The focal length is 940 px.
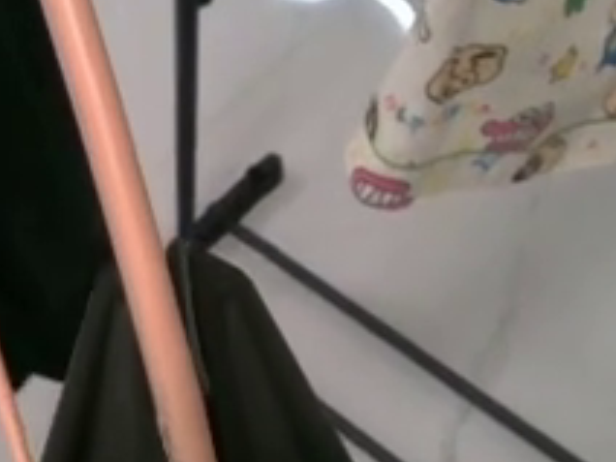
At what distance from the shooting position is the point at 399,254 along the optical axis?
1314 mm

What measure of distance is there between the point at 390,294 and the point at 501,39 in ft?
2.281

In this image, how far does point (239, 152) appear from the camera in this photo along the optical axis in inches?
54.13

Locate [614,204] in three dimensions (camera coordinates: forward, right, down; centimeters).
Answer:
(138.9, 39.9, -3.2)

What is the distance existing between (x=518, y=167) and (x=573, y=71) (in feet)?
0.263

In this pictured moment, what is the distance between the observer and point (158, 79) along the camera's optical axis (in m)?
1.428

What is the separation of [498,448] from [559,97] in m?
0.619

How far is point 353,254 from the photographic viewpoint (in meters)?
1.305

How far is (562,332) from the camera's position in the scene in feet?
4.196

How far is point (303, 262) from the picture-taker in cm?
128.9

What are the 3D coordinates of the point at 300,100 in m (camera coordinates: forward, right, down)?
(1.436, -0.019, -0.194)

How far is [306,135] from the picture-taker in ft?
4.609

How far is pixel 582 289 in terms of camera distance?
51.81 inches

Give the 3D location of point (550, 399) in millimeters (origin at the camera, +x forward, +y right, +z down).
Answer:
(1226, 287, 208)

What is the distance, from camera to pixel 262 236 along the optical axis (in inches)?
51.16
